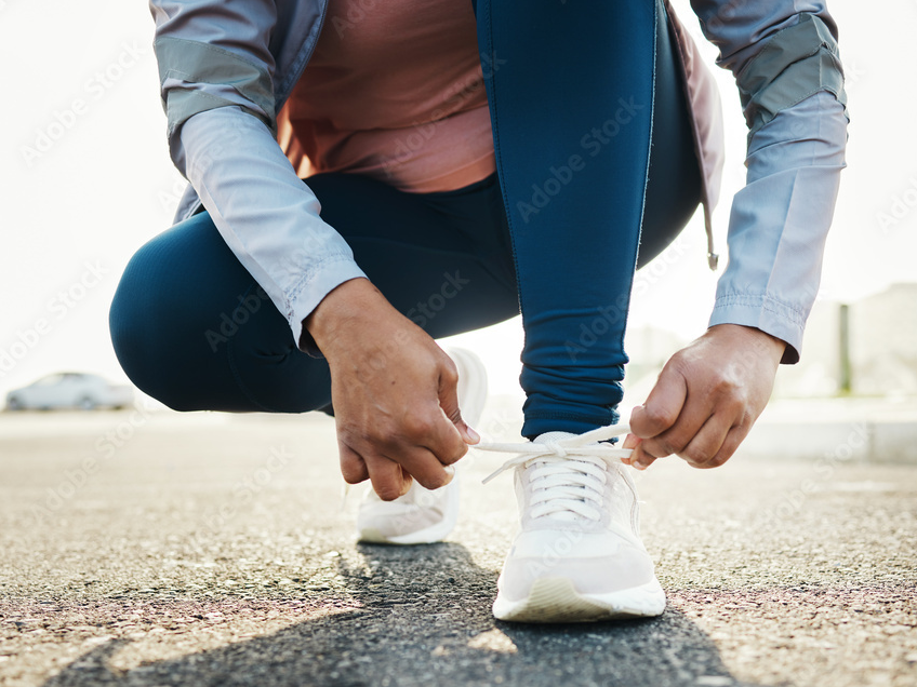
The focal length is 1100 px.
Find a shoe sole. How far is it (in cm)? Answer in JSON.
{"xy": [580, 605], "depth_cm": 68.7}
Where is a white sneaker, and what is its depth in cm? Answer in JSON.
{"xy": [576, 535], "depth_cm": 71.8}
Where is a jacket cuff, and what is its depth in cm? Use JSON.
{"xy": [763, 320], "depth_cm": 73.9}
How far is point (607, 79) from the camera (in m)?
0.766
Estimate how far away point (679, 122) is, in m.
0.910
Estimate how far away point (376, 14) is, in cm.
89.7
